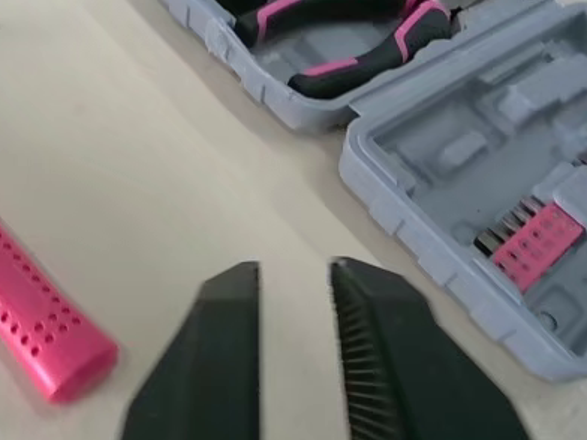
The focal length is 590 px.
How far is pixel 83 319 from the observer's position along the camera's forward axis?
6.39 inches

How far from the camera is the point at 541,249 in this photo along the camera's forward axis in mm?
213

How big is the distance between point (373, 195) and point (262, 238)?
43 mm

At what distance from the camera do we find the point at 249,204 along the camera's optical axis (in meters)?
0.21

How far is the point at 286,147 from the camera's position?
0.23 meters

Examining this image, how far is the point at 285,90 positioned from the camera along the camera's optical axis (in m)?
0.22

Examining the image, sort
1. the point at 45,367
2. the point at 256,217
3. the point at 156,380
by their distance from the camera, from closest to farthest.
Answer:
the point at 156,380 < the point at 45,367 < the point at 256,217

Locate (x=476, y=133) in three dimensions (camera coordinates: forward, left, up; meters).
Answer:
(0.250, -0.075, 0.036)

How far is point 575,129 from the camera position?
0.895ft

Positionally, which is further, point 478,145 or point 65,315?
point 478,145

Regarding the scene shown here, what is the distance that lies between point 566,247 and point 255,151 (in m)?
0.12

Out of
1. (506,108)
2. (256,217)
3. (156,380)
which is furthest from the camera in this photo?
(506,108)

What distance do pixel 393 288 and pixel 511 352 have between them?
140mm

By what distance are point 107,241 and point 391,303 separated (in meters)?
0.14

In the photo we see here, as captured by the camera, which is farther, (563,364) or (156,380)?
(563,364)

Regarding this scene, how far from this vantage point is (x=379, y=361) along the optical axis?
0.07 meters

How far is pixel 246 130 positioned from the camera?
9.24 inches

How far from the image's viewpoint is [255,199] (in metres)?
0.22

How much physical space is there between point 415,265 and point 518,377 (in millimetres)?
51

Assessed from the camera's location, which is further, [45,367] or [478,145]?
[478,145]

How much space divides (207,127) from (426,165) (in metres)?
0.09

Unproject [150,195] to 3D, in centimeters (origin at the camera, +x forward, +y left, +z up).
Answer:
(20.6, 5.1, 0.9)

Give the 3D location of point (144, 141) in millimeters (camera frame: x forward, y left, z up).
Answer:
(219, 57, 30)
